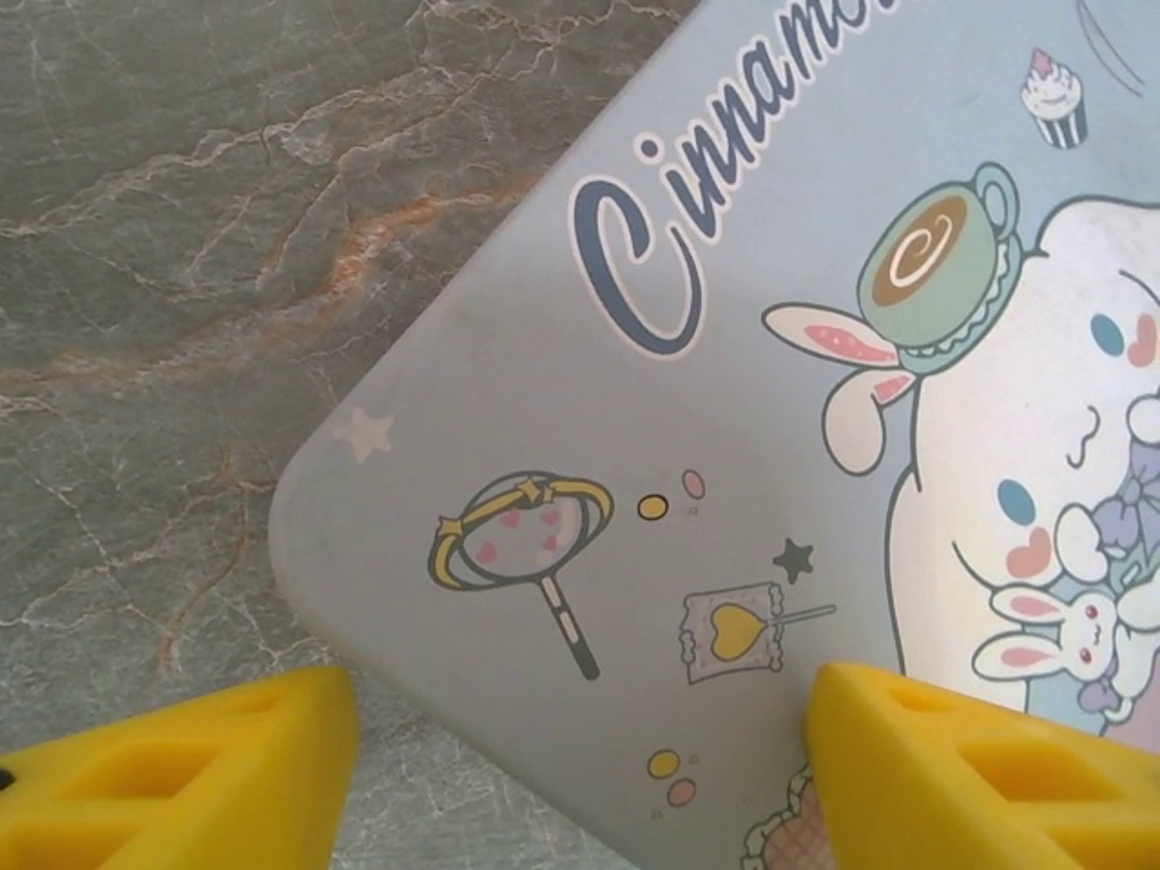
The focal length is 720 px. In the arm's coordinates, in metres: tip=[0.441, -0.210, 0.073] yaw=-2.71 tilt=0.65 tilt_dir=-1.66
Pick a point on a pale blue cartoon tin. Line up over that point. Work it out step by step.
Pale blue cartoon tin: at (725, 454)
Spot straight below the gripper: (580, 700)
Offset right in the picture: about 0.017 m
Offset up in the picture: about 0.032 m
Picture right, in the arm's axes = (cos(yaw), sin(yaw)) = (cos(-2.71), sin(-2.71)) = (-0.908, -0.418)
Picture up, in the arm's axes = (-sin(yaw), cos(yaw)) = (0.418, -0.908)
Move = offset right * picture right + offset up * picture up = 0.017 * (-0.908, -0.418) + 0.032 * (0.418, -0.908) = (-0.002, -0.036) m
Goal = tip + move = (0.441, -0.210) + (-0.002, -0.036) = (0.439, -0.246) m
Distance to move = sqrt((-0.002)^2 + (-0.036)^2) = 0.036 m
Lined up before the move (within 0.02 m)? 0.036 >= 0.02, so no
